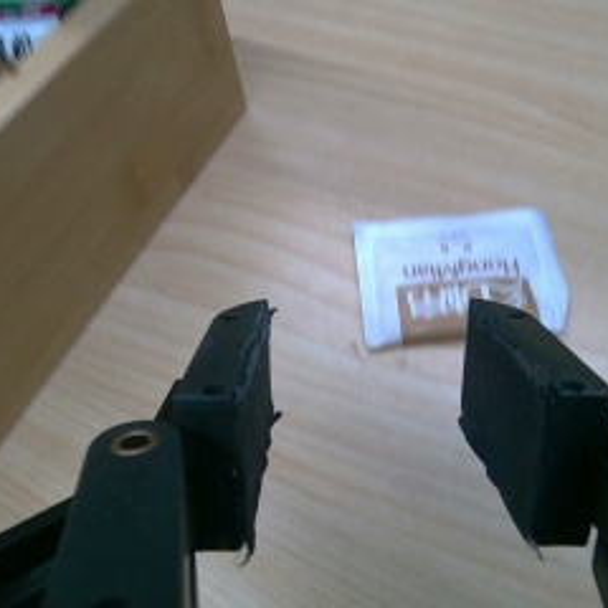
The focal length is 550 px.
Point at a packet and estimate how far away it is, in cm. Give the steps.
Position in the image: (459, 274)
Opposite edges: (358, 287), (562, 268)
Size in pixels = sqrt((562 - 358)^2 + (287 - 268)^2) = 205 px
Physical size: about 6.9 cm
Distance from the camera = focal length * physical size / size in pixels = 550 * 6.9 / 205 = 18.5 cm
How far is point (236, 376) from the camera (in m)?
0.07
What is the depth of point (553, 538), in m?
0.07
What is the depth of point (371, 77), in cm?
24.3
